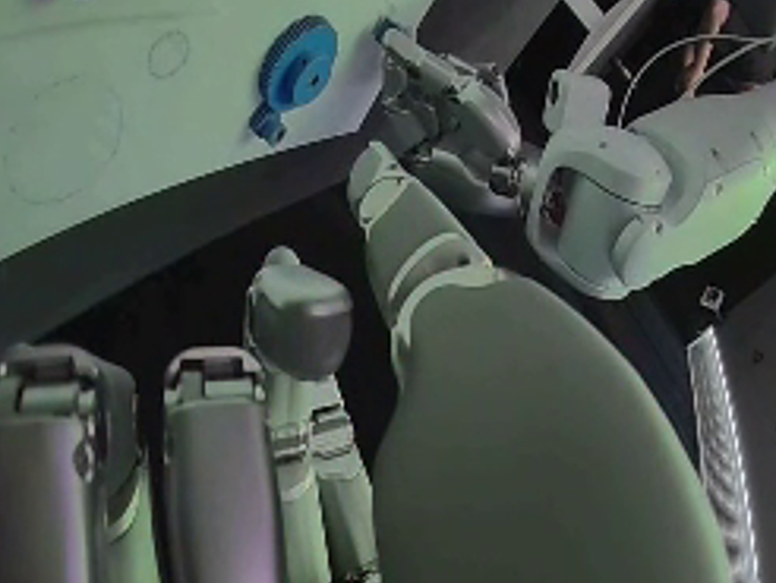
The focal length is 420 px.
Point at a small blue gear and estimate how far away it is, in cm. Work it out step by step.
Position in the image: (298, 67)
Edges: (263, 103), (332, 29)
Size in pixels = √((332 - 263)² + (103 - 29)²) = 101 px
Actual size ≈ 6.0 cm
Depth = focal length · actual size / size in pixels = 420 · 6.0 / 101 = 25.0 cm
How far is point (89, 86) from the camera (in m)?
0.147
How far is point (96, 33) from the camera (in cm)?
13.1
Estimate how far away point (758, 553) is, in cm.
103.4
